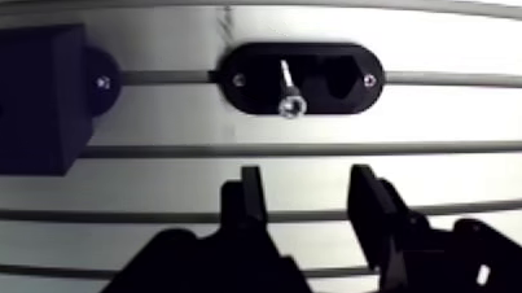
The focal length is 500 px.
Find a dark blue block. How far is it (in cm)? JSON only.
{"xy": [9, 101], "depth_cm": 24.6}
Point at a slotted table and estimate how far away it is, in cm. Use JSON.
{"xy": [474, 56], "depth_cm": 30.7}
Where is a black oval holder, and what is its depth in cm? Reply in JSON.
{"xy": [320, 53], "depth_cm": 29.9}
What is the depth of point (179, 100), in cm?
31.9
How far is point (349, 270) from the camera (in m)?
0.36
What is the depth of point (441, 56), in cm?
30.8
